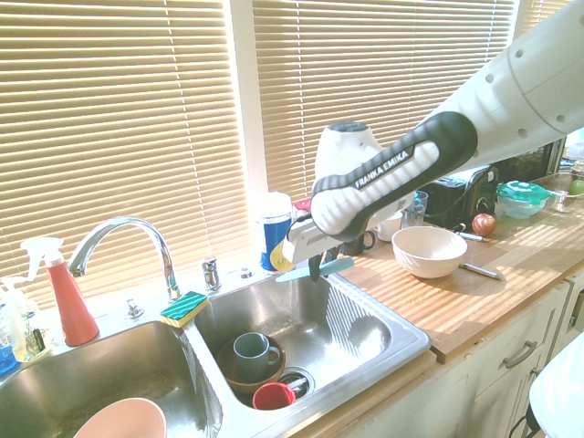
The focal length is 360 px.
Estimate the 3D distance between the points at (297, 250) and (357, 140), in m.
0.222
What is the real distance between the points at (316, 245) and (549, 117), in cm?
41.9
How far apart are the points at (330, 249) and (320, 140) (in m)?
0.244
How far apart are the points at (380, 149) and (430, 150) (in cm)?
17.2
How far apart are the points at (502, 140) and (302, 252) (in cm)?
38.5
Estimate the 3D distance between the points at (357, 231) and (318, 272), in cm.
27.2
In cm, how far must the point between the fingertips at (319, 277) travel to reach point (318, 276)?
2.7
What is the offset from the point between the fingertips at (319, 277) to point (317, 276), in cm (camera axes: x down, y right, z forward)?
-0.7, -0.8, -2.8
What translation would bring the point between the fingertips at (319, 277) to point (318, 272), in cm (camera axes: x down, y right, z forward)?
-1.8, -0.7, -3.8
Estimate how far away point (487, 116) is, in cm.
37.4
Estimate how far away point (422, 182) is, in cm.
41.9
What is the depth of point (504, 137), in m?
0.376
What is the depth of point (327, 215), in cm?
51.2
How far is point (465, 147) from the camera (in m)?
0.380
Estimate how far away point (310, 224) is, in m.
0.659
